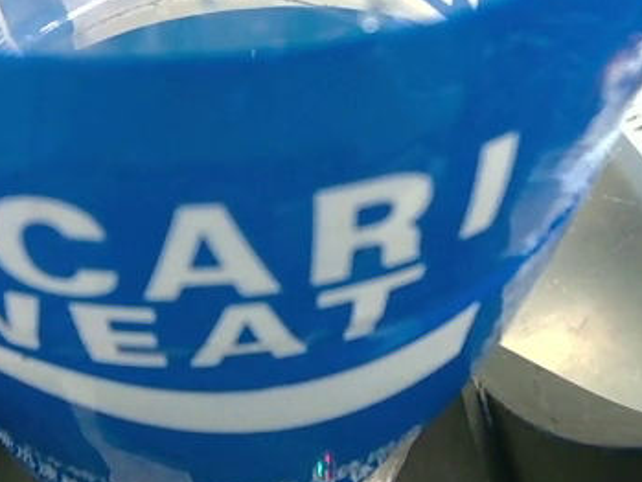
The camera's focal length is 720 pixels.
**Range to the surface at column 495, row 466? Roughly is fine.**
The surface at column 495, row 466 sits about 79 mm away.

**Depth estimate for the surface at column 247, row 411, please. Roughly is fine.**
Depth: 61 mm.

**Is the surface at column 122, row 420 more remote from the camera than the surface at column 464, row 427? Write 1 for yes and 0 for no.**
0

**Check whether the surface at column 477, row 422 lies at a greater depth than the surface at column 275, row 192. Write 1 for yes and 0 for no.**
1

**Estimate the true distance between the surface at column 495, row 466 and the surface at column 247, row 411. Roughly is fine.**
Around 32 mm.

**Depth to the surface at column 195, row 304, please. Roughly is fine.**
50 mm from the camera.

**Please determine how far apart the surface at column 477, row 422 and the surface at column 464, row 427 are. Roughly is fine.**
About 3 mm.

